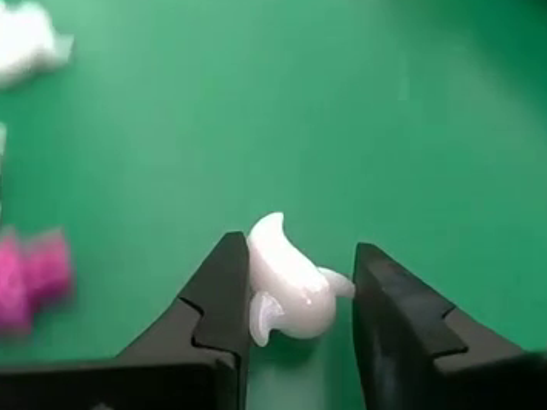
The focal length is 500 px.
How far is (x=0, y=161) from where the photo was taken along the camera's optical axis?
0.446ft

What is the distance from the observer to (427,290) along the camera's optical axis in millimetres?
82

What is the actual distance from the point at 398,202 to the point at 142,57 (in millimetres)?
97

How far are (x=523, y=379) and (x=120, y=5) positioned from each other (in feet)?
0.596

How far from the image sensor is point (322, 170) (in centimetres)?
14.3

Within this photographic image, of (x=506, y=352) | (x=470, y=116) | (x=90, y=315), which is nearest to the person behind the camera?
(x=506, y=352)

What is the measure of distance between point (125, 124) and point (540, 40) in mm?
152

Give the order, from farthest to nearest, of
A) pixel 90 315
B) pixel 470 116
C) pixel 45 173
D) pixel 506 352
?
1. pixel 470 116
2. pixel 45 173
3. pixel 90 315
4. pixel 506 352

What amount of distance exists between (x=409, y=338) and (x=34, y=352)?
80 mm

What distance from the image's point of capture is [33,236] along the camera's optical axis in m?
0.123

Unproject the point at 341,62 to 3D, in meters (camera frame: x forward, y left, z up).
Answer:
(0.171, -0.023, 0.049)

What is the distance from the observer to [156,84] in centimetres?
15.9

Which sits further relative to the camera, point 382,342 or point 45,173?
point 45,173

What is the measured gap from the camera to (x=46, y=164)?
0.448 feet

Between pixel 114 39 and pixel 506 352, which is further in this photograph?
pixel 114 39

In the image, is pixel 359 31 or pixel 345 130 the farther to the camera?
pixel 359 31

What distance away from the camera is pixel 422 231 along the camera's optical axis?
13.2cm

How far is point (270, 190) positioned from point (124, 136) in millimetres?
47

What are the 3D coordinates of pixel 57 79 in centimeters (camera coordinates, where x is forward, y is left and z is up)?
(15.7, 7.0, 4.1)

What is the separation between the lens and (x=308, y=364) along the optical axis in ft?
0.361

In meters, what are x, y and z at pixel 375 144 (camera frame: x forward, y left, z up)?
(0.150, -0.030, 0.018)

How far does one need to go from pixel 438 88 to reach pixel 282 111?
0.054 metres

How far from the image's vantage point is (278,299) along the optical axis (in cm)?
10.4
